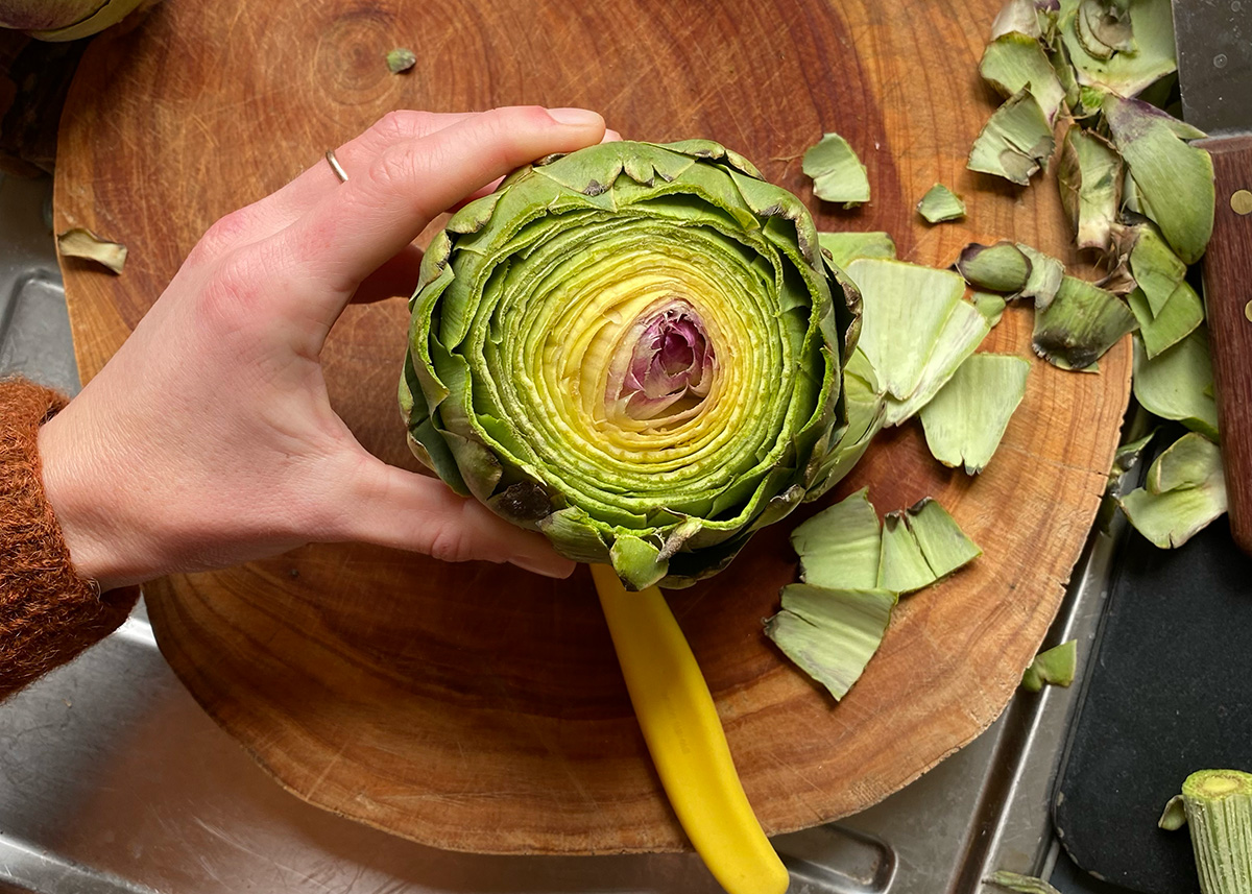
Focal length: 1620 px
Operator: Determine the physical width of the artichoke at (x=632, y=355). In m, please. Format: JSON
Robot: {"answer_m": 0.099}
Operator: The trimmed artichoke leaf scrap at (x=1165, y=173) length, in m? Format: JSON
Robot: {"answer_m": 0.047}
